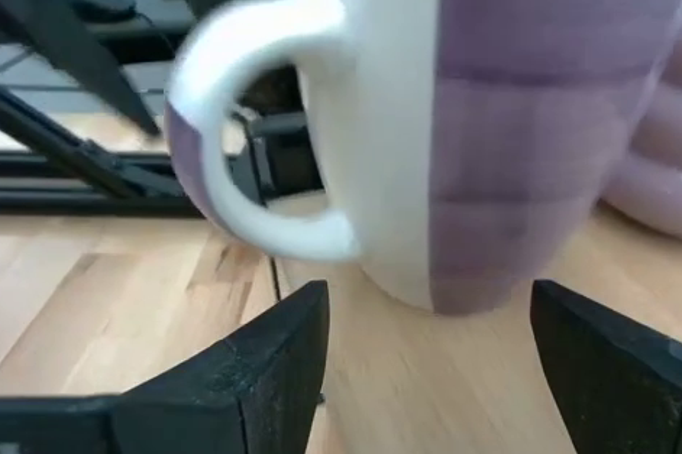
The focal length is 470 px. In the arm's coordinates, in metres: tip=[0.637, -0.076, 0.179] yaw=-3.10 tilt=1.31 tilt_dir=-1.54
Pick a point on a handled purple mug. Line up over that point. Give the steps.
Handled purple mug: at (511, 127)
Going straight down, the gripper lands at: (436, 295)
Error right in the image ≈ 0.008 m
Error up in the image ≈ -0.004 m
Image right, in the arm's axes = (cos(yaw), sin(yaw)) = (cos(-3.10), sin(-3.10)) = (-0.999, -0.042)
Image up, in the arm's axes = (-sin(yaw), cos(yaw)) = (0.042, -0.999)
Move = error right × image right + error up × image up = 0.008 × (-0.999, -0.042) + (-0.004) × (0.042, -0.999) = (-0.008, 0.004) m
Target = tip + move = (0.637, -0.076) + (-0.008, 0.004) = (0.629, -0.072) m
Length of the move = √((-0.008)² + 0.004²) = 0.009 m
Lined up already (within 0.02 m)? 0.009 < 0.02, so yes
